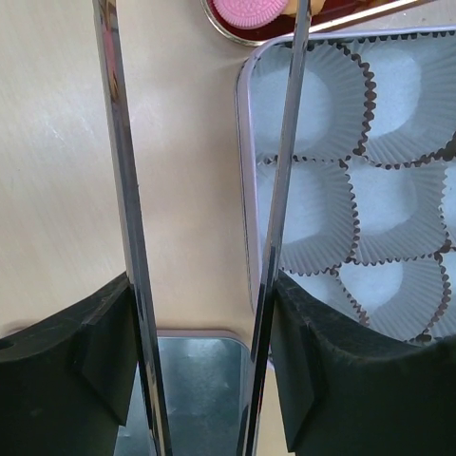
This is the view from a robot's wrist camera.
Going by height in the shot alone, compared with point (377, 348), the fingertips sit higher.
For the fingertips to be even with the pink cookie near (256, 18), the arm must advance 0.119 metres.
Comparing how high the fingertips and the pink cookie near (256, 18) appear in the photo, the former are lower.
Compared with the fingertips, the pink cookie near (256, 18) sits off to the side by 0.025 metres to the right.
